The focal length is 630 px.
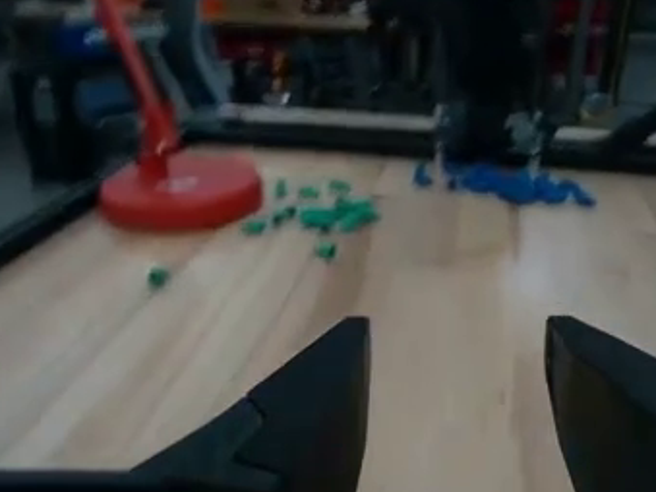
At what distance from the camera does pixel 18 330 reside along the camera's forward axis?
0.437 metres

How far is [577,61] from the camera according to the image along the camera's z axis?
2.954 m

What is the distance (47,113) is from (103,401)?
298.3 centimetres

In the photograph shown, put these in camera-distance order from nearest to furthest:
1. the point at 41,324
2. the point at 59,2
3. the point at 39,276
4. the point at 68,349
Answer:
the point at 68,349, the point at 41,324, the point at 39,276, the point at 59,2

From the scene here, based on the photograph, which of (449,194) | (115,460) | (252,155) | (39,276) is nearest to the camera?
(115,460)

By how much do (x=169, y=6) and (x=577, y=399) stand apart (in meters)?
2.445

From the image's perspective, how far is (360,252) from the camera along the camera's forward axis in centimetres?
52.4

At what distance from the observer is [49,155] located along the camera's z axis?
309.8 cm

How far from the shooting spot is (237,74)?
9.270 feet

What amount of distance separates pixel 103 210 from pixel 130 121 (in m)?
1.831

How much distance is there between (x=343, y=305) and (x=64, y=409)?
0.601 feet

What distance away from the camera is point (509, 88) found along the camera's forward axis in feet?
2.224

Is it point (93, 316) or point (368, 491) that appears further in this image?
point (93, 316)

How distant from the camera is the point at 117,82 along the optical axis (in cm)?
243.3

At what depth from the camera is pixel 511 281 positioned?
47.0 centimetres

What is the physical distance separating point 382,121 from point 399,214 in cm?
29.4

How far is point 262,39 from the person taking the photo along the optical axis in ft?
9.704

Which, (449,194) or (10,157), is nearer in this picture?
(449,194)

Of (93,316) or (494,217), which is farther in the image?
(494,217)

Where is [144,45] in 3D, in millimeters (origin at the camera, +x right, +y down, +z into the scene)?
(-618, -686, 2231)

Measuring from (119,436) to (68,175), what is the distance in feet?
9.740

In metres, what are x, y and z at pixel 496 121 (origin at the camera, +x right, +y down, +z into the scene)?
(0.193, -0.143, 0.698)

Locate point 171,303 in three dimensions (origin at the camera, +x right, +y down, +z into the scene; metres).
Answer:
(-0.108, 0.040, 0.460)
